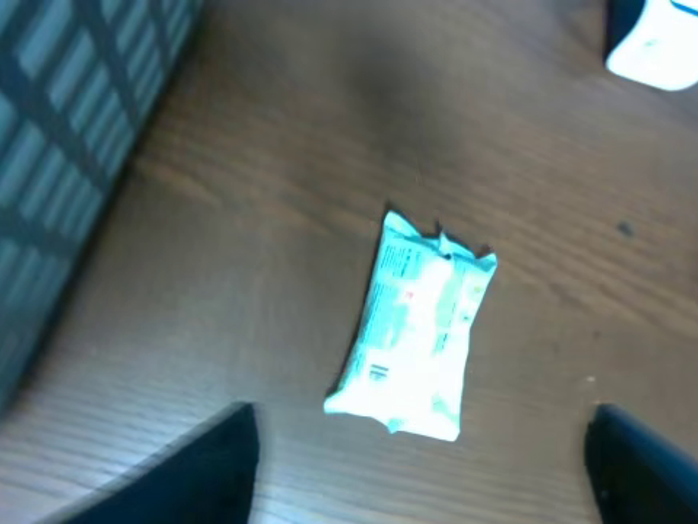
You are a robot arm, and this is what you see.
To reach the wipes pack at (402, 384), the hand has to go left.
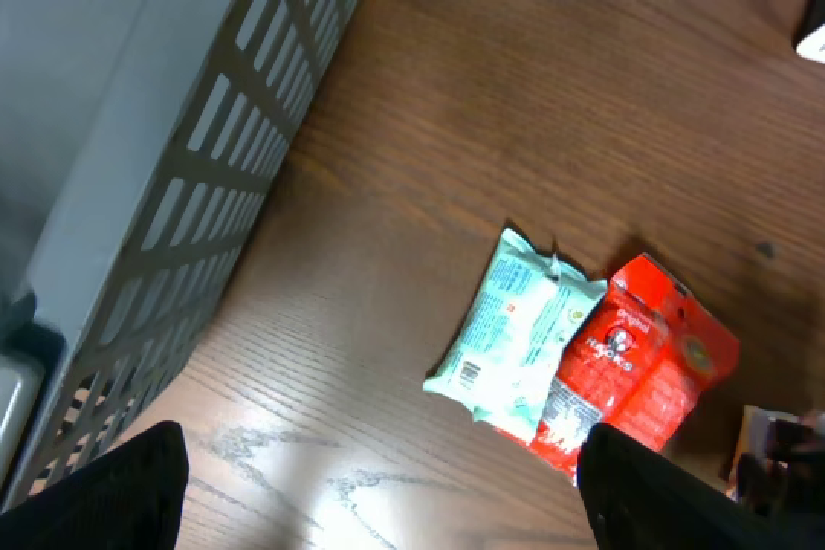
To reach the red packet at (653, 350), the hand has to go right.
